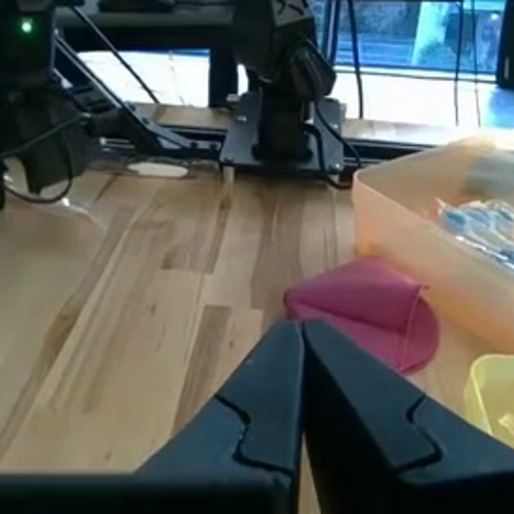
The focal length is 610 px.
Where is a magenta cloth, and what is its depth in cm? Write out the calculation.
Pixel: (361, 295)
Edge pixels: (312, 278), (438, 341)
Size in pixels = √((438 − 312)² + (341 − 278)²) = 141 px
Physical size ≈ 9.9 cm
Depth = focal length × physical size / size in pixels = 610 × 9.9 / 141 = 42.8 cm
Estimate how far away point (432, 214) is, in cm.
56.3
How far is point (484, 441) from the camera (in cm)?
6.3
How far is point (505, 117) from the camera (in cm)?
327.8
